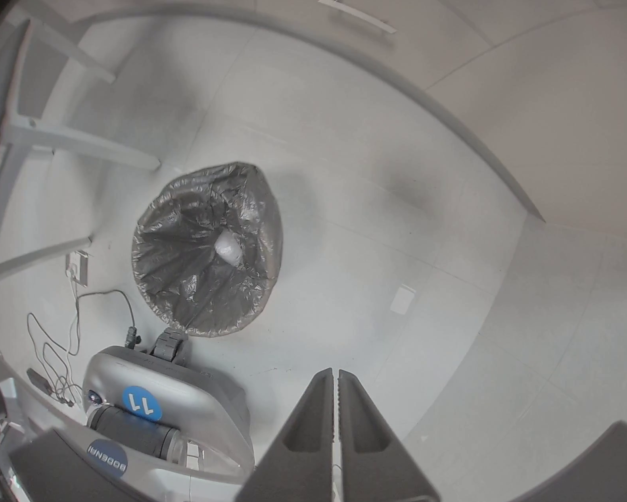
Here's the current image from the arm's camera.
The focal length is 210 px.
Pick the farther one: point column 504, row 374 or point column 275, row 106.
point column 504, row 374
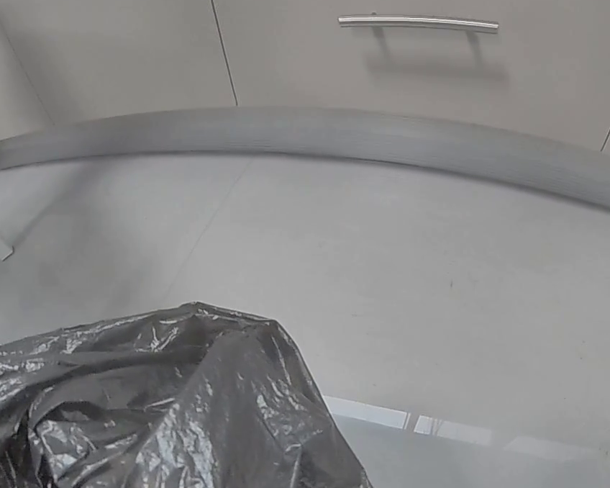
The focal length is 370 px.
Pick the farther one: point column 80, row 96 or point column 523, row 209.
point column 80, row 96
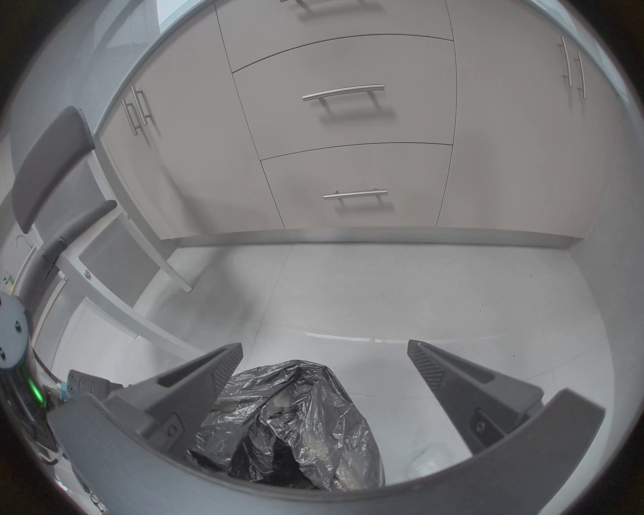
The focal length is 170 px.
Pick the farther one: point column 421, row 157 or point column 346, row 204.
point column 346, row 204
